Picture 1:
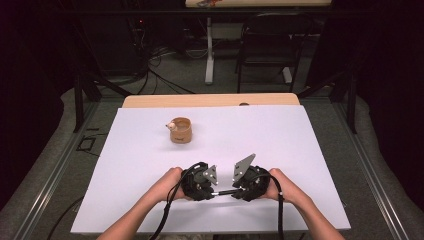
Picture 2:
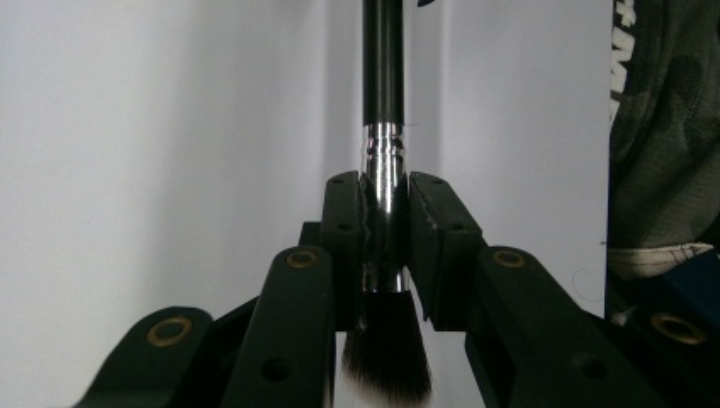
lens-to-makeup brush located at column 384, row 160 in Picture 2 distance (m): 0.090
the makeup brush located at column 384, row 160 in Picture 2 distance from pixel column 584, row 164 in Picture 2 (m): 0.102
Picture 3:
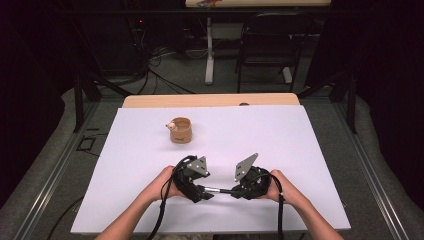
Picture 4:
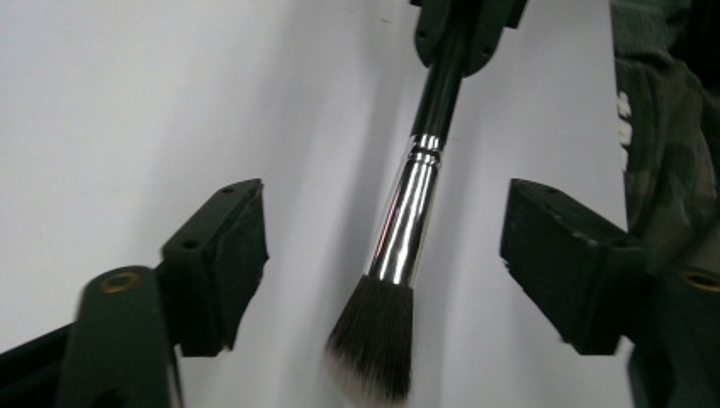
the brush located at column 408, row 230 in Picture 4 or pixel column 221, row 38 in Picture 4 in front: brush located at column 408, row 230 in Picture 4
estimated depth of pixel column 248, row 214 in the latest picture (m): 0.088
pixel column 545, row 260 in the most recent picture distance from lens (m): 0.083
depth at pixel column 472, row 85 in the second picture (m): 0.149
